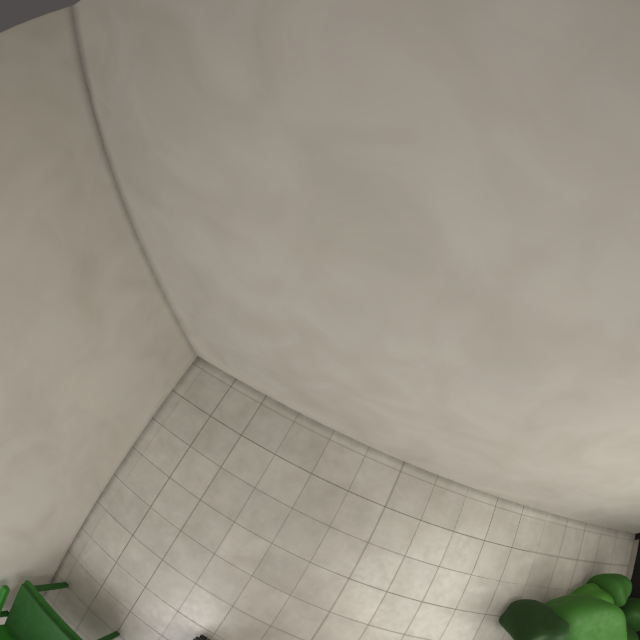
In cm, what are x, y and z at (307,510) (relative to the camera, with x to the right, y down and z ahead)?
(-8.8, 134.1, 187.8)

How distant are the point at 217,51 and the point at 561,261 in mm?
974

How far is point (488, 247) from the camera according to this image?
640mm

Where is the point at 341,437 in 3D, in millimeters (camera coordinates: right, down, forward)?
(163, 891, 2212)

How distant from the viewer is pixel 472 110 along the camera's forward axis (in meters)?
0.435

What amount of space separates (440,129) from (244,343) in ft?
5.028

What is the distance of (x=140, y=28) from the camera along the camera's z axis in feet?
1.636

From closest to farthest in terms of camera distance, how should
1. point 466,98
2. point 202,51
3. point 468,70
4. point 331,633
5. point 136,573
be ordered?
point 468,70 → point 466,98 → point 202,51 → point 331,633 → point 136,573

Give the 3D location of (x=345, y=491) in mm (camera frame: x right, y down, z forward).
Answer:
(184, 1234, 1972)

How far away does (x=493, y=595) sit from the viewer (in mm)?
1416

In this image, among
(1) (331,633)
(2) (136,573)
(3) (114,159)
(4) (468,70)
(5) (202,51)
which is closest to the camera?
(4) (468,70)

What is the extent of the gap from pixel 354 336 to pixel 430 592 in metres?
2.042

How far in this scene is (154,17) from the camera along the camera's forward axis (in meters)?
0.464

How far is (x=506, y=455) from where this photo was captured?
1.337 m

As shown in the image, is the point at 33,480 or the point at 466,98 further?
the point at 33,480

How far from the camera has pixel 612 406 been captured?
728mm

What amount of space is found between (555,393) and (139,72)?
1779 mm

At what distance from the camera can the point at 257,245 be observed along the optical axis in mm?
1042

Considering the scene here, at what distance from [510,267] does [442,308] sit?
0.255 m

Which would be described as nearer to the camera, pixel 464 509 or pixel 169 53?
pixel 169 53

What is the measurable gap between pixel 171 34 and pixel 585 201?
109.0 centimetres

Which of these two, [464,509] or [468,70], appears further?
[464,509]

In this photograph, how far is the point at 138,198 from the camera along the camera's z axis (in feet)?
3.817
